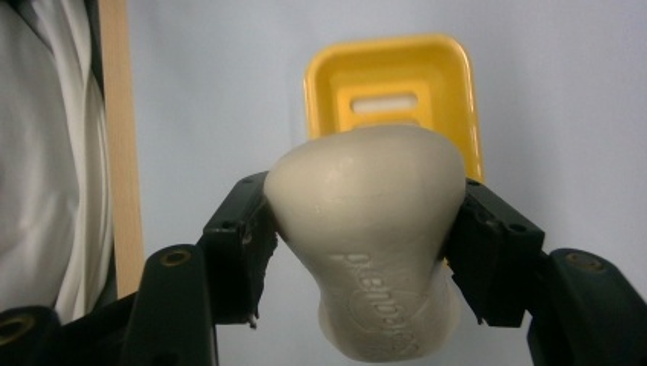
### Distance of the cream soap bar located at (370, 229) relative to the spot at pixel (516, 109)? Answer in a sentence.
The 3D distance between the spot at pixel (516, 109) and the cream soap bar located at (370, 229) comes to 0.200 meters.

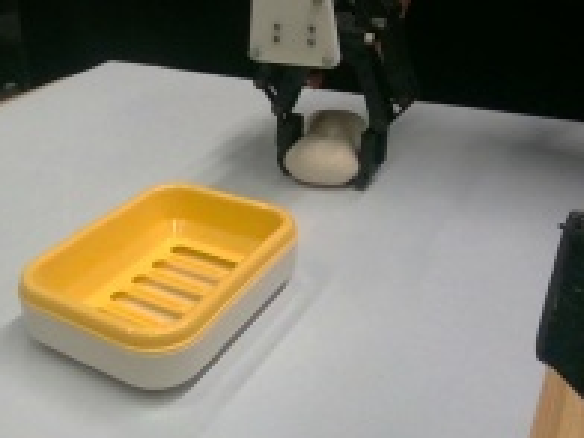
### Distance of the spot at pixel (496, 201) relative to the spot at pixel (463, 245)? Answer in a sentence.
The 3D distance between the spot at pixel (463, 245) and the spot at pixel (496, 201) comes to 0.069 meters.

